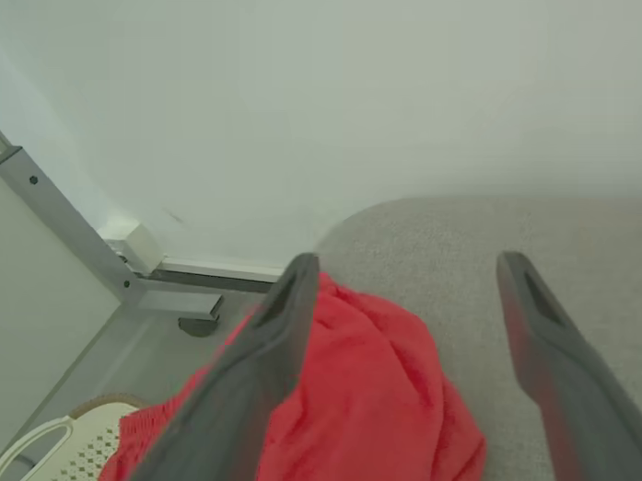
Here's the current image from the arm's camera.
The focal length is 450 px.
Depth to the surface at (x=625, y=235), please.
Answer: Maybe 27.6 centimeters.
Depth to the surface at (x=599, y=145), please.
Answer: Maybe 39.4 centimeters.
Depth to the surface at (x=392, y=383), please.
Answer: Maybe 21.0 centimeters.
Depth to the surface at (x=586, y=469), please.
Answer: Maybe 5.8 centimeters.
